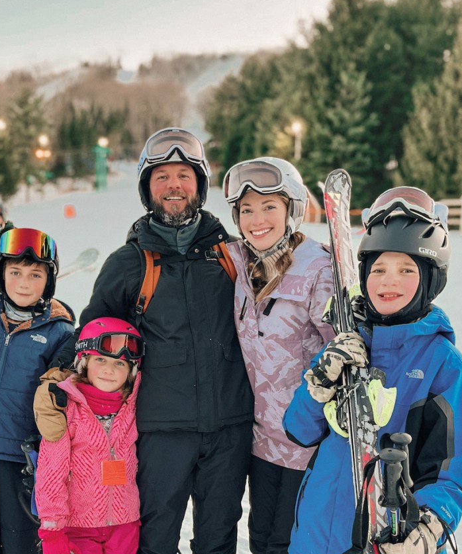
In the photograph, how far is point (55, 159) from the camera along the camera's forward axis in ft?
170

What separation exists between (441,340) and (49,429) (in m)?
1.46

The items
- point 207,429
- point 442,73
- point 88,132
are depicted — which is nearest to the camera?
point 207,429

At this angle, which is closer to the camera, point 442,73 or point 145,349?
point 145,349

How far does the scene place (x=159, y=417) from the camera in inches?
90.8

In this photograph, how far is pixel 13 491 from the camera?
2350 millimetres

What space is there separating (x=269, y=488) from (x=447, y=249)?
1.18m

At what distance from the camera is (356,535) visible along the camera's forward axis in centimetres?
166

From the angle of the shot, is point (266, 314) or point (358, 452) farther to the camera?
point (266, 314)

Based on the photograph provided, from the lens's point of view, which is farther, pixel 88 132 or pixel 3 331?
pixel 88 132

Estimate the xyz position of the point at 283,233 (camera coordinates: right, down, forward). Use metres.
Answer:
(0.22, -0.18, 2.46)

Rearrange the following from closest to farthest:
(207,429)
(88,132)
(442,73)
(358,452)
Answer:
(358,452), (207,429), (442,73), (88,132)

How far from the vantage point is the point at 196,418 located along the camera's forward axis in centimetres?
229

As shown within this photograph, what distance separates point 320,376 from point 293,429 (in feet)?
0.91

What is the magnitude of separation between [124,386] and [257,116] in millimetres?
35308

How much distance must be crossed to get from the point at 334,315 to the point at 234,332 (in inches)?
20.4

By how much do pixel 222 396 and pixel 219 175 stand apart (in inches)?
1572

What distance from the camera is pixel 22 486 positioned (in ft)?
7.73

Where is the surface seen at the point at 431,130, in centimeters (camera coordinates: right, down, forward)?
(735, -538, 2227)

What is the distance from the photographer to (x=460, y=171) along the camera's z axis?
2155 centimetres

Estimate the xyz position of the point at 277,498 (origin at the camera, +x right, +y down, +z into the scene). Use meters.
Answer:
(0.19, 0.91, 2.34)

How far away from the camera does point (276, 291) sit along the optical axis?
7.63ft

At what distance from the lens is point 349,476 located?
189cm
